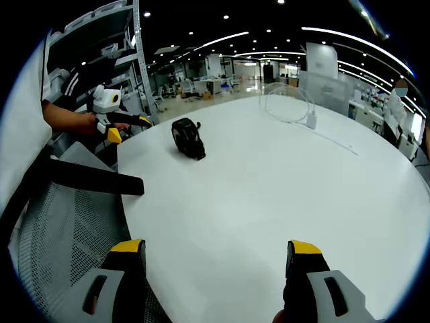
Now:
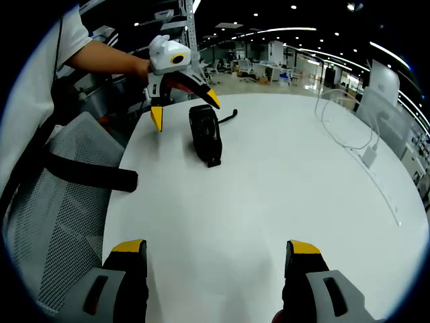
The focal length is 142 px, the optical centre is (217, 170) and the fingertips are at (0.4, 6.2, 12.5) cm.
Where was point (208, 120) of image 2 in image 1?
[190, 126]
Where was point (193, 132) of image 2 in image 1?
[177, 141]
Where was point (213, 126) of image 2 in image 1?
[194, 130]
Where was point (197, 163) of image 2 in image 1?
[188, 160]
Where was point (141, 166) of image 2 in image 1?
[143, 173]
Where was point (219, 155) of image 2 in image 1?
[203, 150]
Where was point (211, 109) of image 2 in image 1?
[188, 119]
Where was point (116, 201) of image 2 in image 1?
[130, 206]
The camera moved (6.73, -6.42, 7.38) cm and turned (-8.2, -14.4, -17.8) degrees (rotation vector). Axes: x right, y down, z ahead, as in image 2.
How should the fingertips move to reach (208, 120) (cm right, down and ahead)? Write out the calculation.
In image 1: (190, 126)
Lens distortion: small
Corrected for the turn = (190, 126) rotated by (8.2, 14.4, 17.8) degrees = (244, 102)
Disparity in x = 244 - 208 = 36 px
Pixels from centre = 244 - 217 = 27 px
Depth = (focal length * move right - pixels from centre * move ahead) / disparity = (142 * 6.73 - 27 * 7.38) / 36 = (955.66 - 199.26) / 36 = 756.4 / 36 = 21.0 cm
Right of the camera ≈ -1.4 cm
Down from the camera ≈ -7.7 cm
From the fingertips = (right, down, depth) - fingertips = (-1.4, -7.7, 21.0) - (0.4, 6.2, 12.5) = (-1.8, -13.9, 8.5) cm
Is that point where the fingertips would close? no
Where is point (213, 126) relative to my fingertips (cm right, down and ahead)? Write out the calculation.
In image 1: (194, 130)
Lens distortion: small
Corrected for the turn = (194, 130) rotated by (8.2, 14.4, 17.8) degrees = (247, 107)
Disparity in x = 247 - 213 = 34 px
Pixels from centre = 247 - 217 = 30 px
Depth = (focal length * move right - pixels from centre * move ahead) / disparity = (142 * 6.73 - 30 * 7.38) / 34 = (955.66 - 221.4) / 34 = 734.26 / 34 = 21.6 cm
Right of the camera ≈ -0.7 cm
Down from the camera ≈ -6.9 cm
From the fingertips = (right, down, depth) - fingertips = (-0.7, -6.9, 21.6) - (0.4, 6.2, 12.5) = (-1.1, -13.1, 9.1) cm
Is that point where the fingertips would close? no
